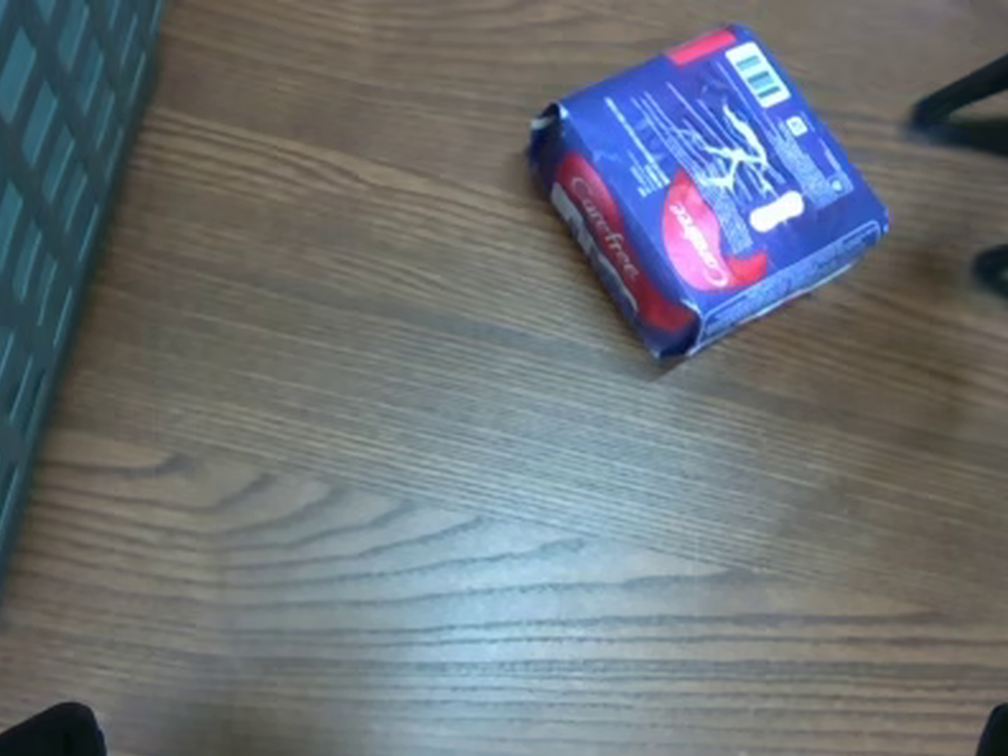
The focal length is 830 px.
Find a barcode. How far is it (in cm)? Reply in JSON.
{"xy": [744, 54], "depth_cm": 38.4}
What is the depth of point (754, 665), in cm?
37.5
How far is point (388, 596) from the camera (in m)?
0.354
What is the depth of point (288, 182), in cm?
39.1
